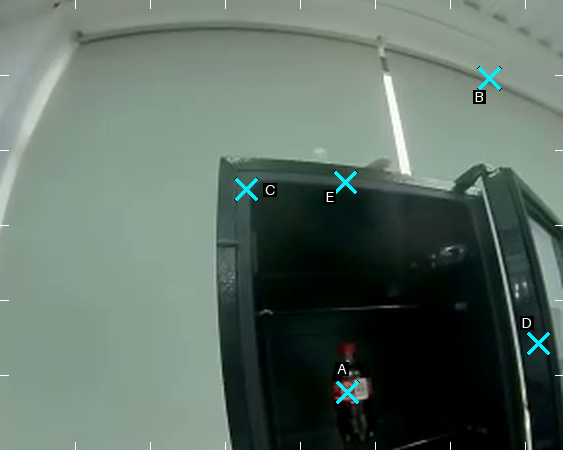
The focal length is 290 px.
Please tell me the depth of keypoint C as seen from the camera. 14.1 inches
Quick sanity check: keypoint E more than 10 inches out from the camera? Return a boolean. True
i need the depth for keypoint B 61.7 inches
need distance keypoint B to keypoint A 81.2 inches
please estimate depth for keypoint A 14.9 inches
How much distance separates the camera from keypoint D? 9.8 inches
